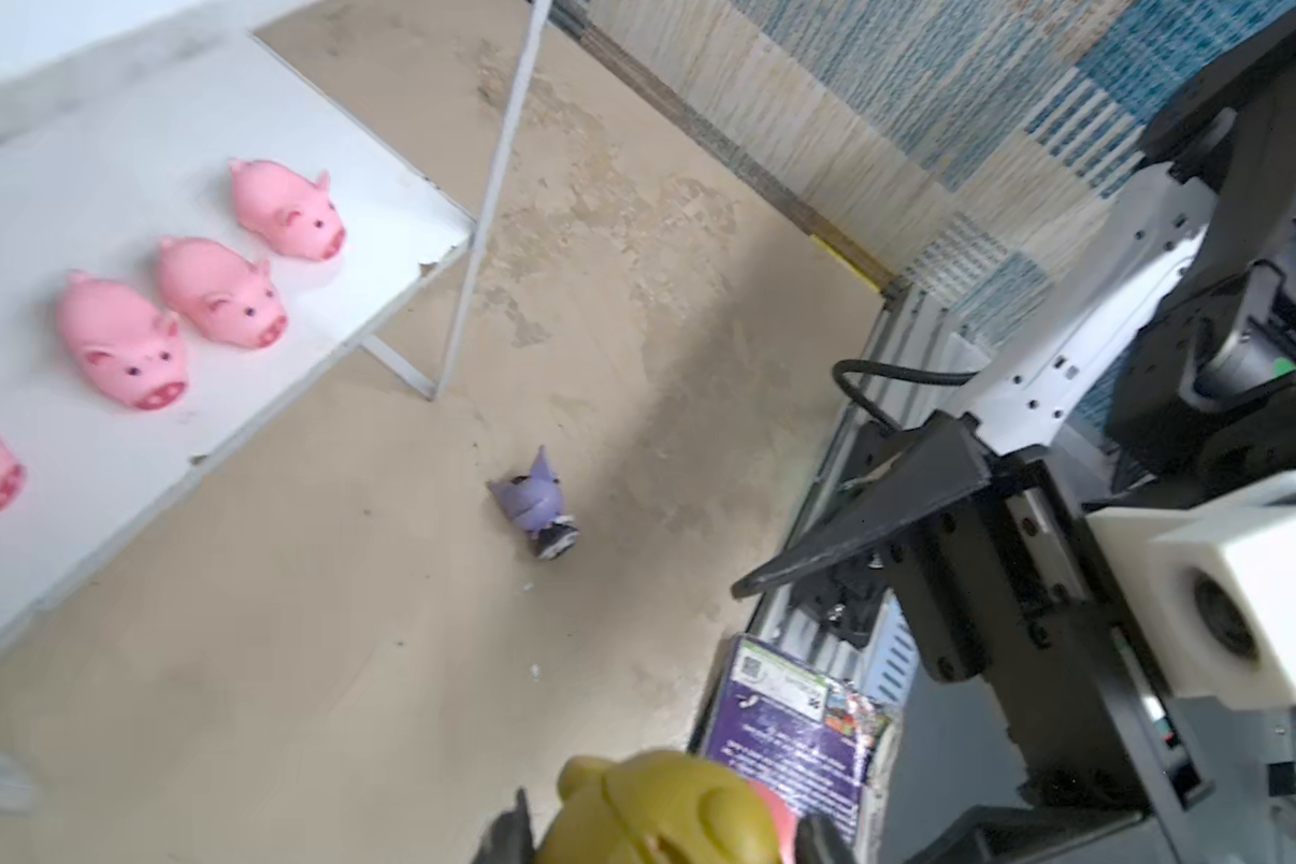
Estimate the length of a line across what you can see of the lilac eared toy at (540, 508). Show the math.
Actual size ~ 5.4 cm
Endpoints: (521, 475), (565, 551)
Size in pixels = sqrt((565 - 521)**2 + (551 - 475)**2) = 88 px
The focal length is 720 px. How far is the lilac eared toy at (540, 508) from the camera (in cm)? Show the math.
Distance from the camera = focal length * actual size / size in pixels = 720 * 5.4 / 88 = 44.2 cm
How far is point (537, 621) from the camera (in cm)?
46.9
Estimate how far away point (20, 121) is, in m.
0.134
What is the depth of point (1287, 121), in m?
0.364
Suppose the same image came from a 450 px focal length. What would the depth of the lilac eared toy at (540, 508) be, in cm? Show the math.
Distance from the camera = focal length * actual size / size in pixels = 450 * 5.4 / 88 = 27.6 cm
